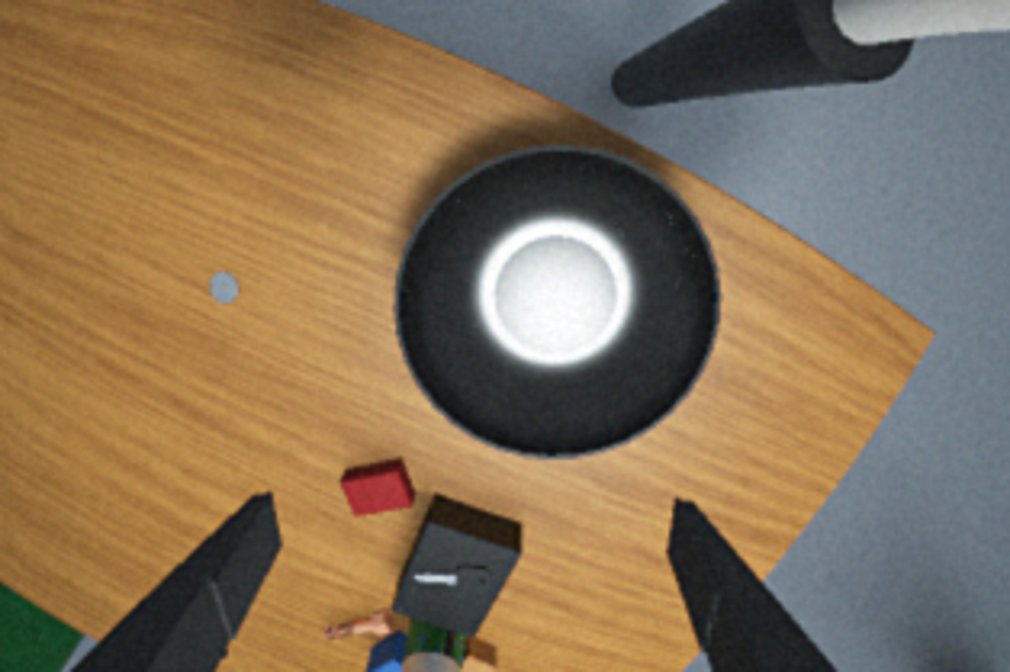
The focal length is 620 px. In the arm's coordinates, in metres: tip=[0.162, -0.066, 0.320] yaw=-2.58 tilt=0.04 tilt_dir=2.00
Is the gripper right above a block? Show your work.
Block: at (377, 487)
Where the gripper would land: (498, 282)
Gap right in the picture ≈ -0.082 m
Gap up in the picture ≈ -0.138 m
Picture right, in the arm's axes = (cos(yaw), sin(yaw)) = (cos(-2.58), sin(-2.58)) = (-0.846, -0.533)
Picture up, in the arm's axes = (-sin(yaw), cos(yaw)) = (0.533, -0.846)
Move = gap right · picture right + gap up · picture up = -0.082 · (-0.846, -0.533) + (-0.138) · (0.533, -0.846) = (-0.004, 0.160) m
Target = tip + move = (0.162, -0.066) + (-0.004, 0.160) = (0.158, 0.094) m
Length of the move = √((-0.004)² + 0.160²) = 0.160 m
Lined up (within 0.02 m)? 0.160 ≥ 0.02, so no
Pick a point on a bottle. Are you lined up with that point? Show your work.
Bottle: at (432, 670)
Where the gripper would land: (498, 282)
Gap right in the picture ≈ -0.048 m
Gap up in the picture ≈ -0.265 m
Picture right, in the arm's axes = (cos(yaw), sin(yaw)) = (cos(-2.58), sin(-2.58)) = (-0.846, -0.533)
Picture up, in the arm's axes = (-sin(yaw), cos(yaw)) = (0.533, -0.846)
Move = gap right · picture right + gap up · picture up = -0.048 · (-0.846, -0.533) + (-0.265) · (0.533, -0.846) = (-0.101, 0.250) m
Target = tip + move = (0.162, -0.066) + (-0.101, 0.250) = (0.061, 0.184) m
Length of the move = √((-0.101)² + 0.250²) = 0.270 m
Lined up (within 0.02 m)? 0.270 ≥ 0.02, so no
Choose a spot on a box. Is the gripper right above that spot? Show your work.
Box: at (448, 551)
Where the gripper would land: (498, 282)
Gap right in the picture ≈ -0.034 m
Gap up in the picture ≈ -0.180 m
Picture right, in the arm's axes = (cos(yaw), sin(yaw)) = (cos(-2.58), sin(-2.58)) = (-0.846, -0.533)
Picture up, in the arm's axes = (-sin(yaw), cos(yaw)) = (0.533, -0.846)
Move = gap right · picture right + gap up · picture up = -0.034 · (-0.846, -0.533) + (-0.180) · (0.533, -0.846) = (-0.067, 0.170) m
Target = tip + move = (0.162, -0.066) + (-0.067, 0.170) = (0.095, 0.104) m
Length of the move = √((-0.067)² + 0.170²) = 0.183 m
Lined up (within 0.02 m)? 0.183 ≥ 0.02, so no
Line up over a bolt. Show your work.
Bolt: at (361, 625)
Where the gripper would land: (498, 282)
Gap right in the picture ≈ -0.114 m
Gap up in the picture ≈ -0.285 m
Picture right, in the arm's axes = (cos(yaw), sin(yaw)) = (cos(-2.58), sin(-2.58)) = (-0.846, -0.533)
Picture up, in the arm's axes = (-sin(yaw), cos(yaw)) = (0.533, -0.846)
Move = gap right · picture right + gap up · picture up = -0.114 · (-0.846, -0.533) + (-0.285) · (0.533, -0.846) = (-0.055, 0.302) m
Target = tip + move = (0.162, -0.066) + (-0.055, 0.302) = (0.107, 0.236) m
Length of the move = √((-0.055)² + 0.302²) = 0.307 m
Lined up already (within 0.02 m)? 0.307 ≥ 0.02, so no
